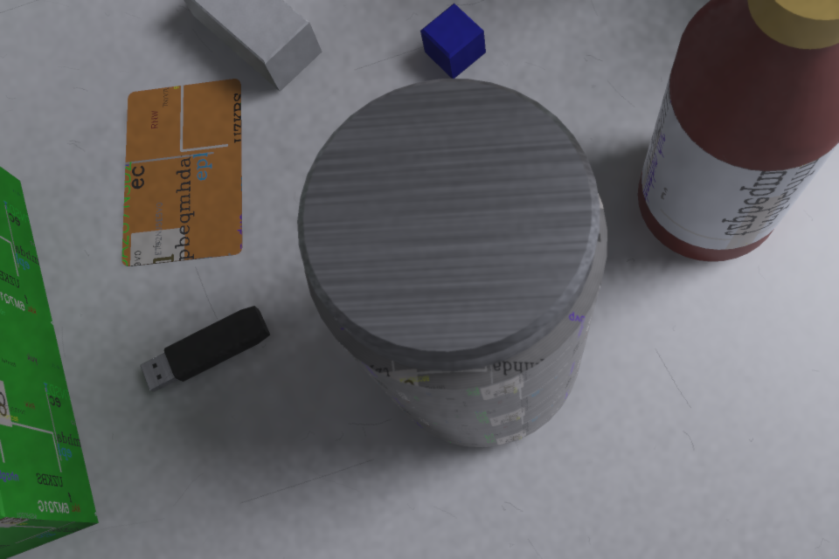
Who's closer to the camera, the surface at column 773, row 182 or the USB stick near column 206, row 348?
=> The surface at column 773, row 182.
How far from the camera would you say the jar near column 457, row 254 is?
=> 202 millimetres.
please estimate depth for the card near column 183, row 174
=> 388 millimetres.
